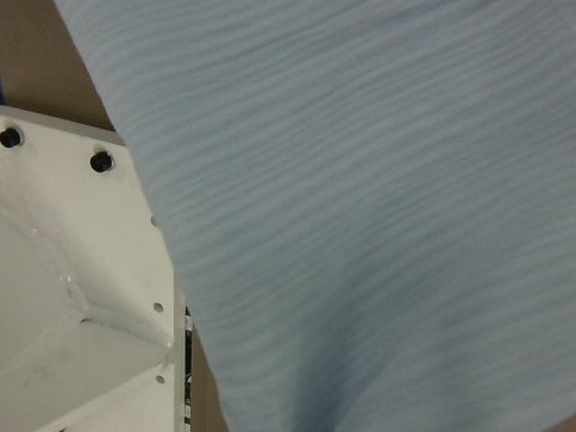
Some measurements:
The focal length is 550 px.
Operator: Is the distance from the camera to the point at (120, 201) smaller than the distance from the camera to the point at (223, 89)?
1) Yes
2) No
Robot: 2) No
Operator: Check whether the distance from the camera to the point at (221, 143) exceeds 6 in.
1) Yes
2) No
Robot: 1) Yes
Operator: distance camera the point at (475, 298)
1) 9 in
2) 15 in
3) 5 in
4) 3 in
Robot: 1) 9 in
Operator: I want to know how far the point at (261, 212) is from the camera.
1) 4 in
2) 9 in
Robot: 2) 9 in
Operator: Checking: how far is the point at (307, 237) from my camera right now?
1) 9 in
2) 4 in
Robot: 1) 9 in
Operator: How far does the point at (312, 205) lie from the point of view of this shot?
1) 4 in
2) 32 in
3) 9 in
4) 17 in
Robot: 3) 9 in
